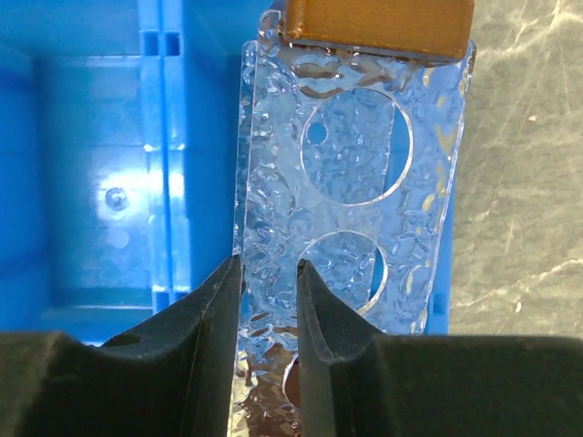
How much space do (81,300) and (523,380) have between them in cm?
36.2

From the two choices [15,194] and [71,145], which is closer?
[15,194]

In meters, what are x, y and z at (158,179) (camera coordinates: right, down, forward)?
(-0.070, -0.020, 0.205)

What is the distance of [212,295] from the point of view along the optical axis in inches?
4.03

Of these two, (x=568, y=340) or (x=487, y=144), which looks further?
(x=487, y=144)

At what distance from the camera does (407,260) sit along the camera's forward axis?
0.500ft

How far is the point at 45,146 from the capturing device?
1.019 ft

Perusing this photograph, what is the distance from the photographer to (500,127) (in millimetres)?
310

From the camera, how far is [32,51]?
288 millimetres

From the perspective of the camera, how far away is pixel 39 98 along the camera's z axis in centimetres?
30.5

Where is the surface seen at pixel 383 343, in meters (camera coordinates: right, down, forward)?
(0.008, 0.011, 0.033)

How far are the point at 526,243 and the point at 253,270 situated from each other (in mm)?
273

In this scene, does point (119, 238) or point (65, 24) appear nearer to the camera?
point (65, 24)

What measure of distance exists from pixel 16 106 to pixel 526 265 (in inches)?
16.44

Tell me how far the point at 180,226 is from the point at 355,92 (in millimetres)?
118

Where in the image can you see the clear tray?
(355, 146)

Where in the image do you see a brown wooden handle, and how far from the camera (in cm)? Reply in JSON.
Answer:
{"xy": [376, 25], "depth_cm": 12.9}

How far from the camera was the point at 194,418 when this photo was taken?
7.1 centimetres

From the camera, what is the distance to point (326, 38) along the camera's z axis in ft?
0.418
